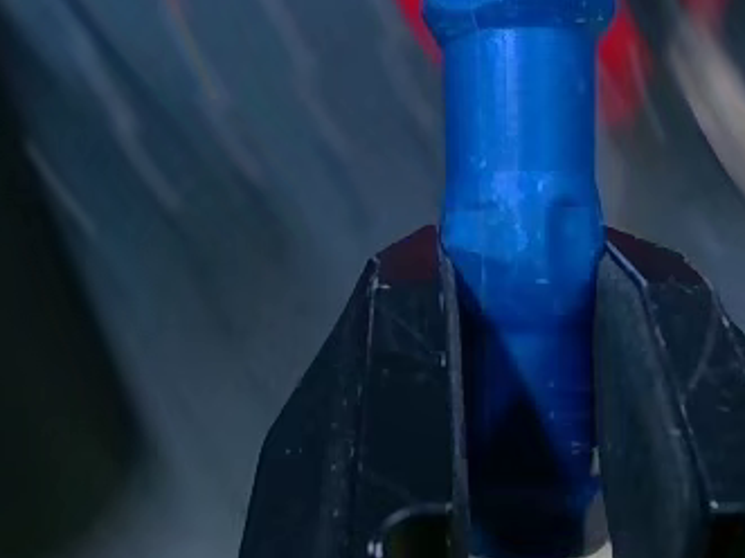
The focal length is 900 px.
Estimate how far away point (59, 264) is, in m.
0.248
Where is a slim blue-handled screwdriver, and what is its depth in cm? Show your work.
Location: (518, 95)
Edges: (442, 232), (602, 238)
Size in pixels = √((602 - 442)² + (238 - 232)²) = 160 px
Real size ≈ 1.7 cm
Depth = focal length · real size / size in pixels = 900 · 1.7 / 160 = 9.6 cm
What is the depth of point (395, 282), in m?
0.086
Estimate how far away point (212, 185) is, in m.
0.242
